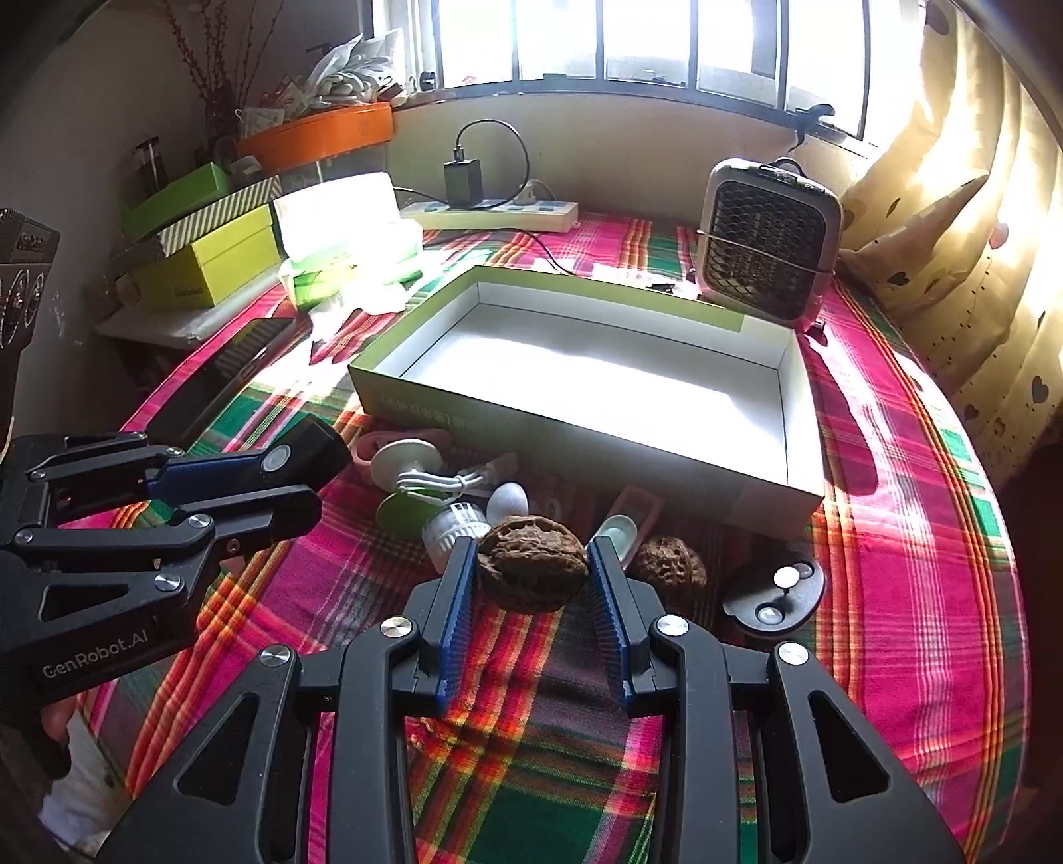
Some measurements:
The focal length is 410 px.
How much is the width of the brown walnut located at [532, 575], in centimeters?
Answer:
2.8 centimeters.
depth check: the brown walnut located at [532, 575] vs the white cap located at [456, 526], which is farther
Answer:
The white cap.
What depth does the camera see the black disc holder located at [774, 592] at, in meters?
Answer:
0.130 meters.
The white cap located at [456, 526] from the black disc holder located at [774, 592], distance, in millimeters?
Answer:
126 millimeters.
